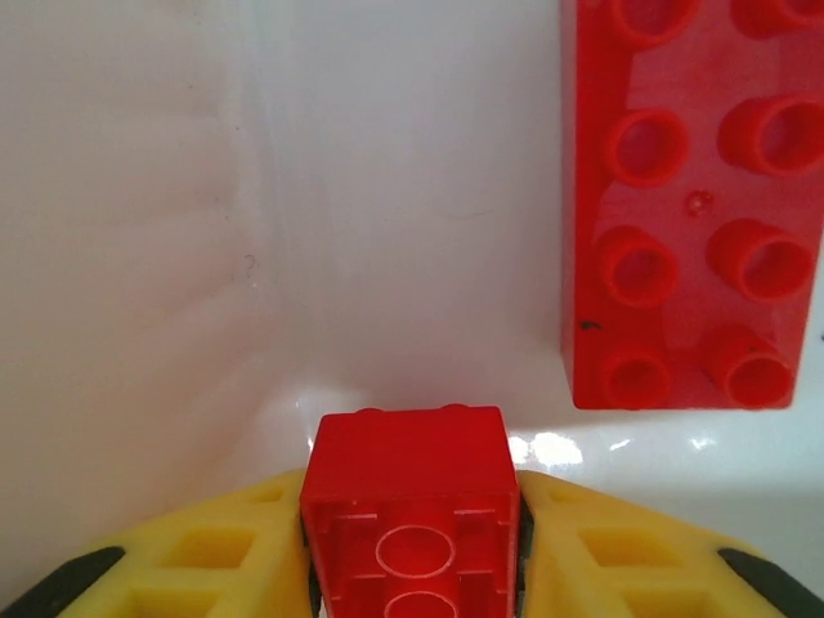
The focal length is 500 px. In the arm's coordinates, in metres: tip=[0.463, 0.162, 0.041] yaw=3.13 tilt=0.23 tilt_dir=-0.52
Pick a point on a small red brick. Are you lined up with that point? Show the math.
Small red brick: at (406, 489)
Where the gripper would land: (419, 494)
Offset right in the image ≈ 0.001 m
Offset up in the image ≈ 0.012 m
Image right, in the arm's axes = (cos(yaw), sin(yaw)) = (cos(3.13), sin(3.13)) = (-1.000, 0.012)
Image up, in the arm's axes = (-sin(yaw), cos(yaw)) = (-0.012, -1.000)
Move = offset right · image right + offset up · image up = 0.001 · (-1.000, 0.012) + 0.012 · (-0.012, -1.000) = (-0.001, -0.012) m
Target = tip + move = (0.463, 0.162) + (-0.001, -0.012) = (0.462, 0.150) m
Length of the move = √((-0.001)² + (-0.012)²) = 0.012 m
Lined up (within 0.02 m)? 0.012 < 0.02, so yes
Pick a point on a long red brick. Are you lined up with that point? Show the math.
Long red brick: at (695, 193)
Where the gripper would land: (419, 494)
Offset right in the image ≈ 0.038 m
Offset up in the image ≈ 0.056 m
Image right, in the arm's axes = (cos(yaw), sin(yaw)) = (cos(3.13), sin(3.13)) = (-1.000, 0.012)
Image up, in the arm's axes = (-sin(yaw), cos(yaw)) = (-0.012, -1.000)
Move = offset right · image right + offset up · image up = 0.038 · (-1.000, 0.012) + 0.056 · (-0.012, -1.000) = (-0.039, -0.056) m
Target = tip + move = (0.463, 0.162) + (-0.039, -0.056) = (0.424, 0.106) m
Length of the move = √((-0.039)² + (-0.056)²) = 0.068 m
Lined up (within 0.02 m)? 0.068 ≥ 0.02, so no
